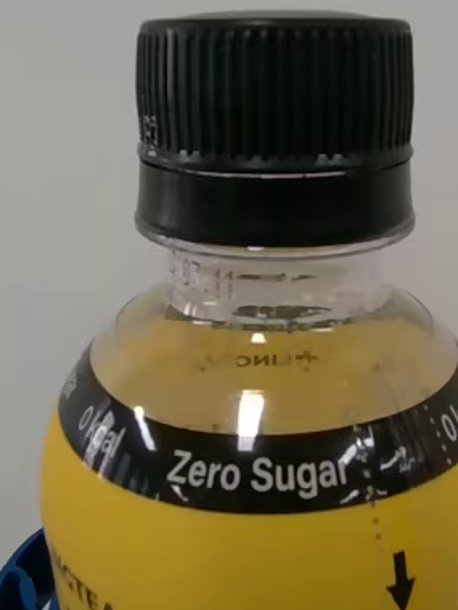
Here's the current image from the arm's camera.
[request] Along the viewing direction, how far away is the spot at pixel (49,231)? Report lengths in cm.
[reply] The depth of the spot at pixel (49,231) is 23.6 cm.
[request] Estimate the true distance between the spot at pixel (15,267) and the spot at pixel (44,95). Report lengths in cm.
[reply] A string stretched from the spot at pixel (15,267) to the spot at pixel (44,95) would measure 6.4 cm.
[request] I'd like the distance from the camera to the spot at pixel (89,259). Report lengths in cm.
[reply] In this image, the depth of the spot at pixel (89,259) is roughly 23.5 cm.
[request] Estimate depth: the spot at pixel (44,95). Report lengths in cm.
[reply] The camera sees the spot at pixel (44,95) at a depth of 22.8 cm.
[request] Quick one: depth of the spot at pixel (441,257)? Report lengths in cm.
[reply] The z-distance from the camera to the spot at pixel (441,257) is 20.2 cm.
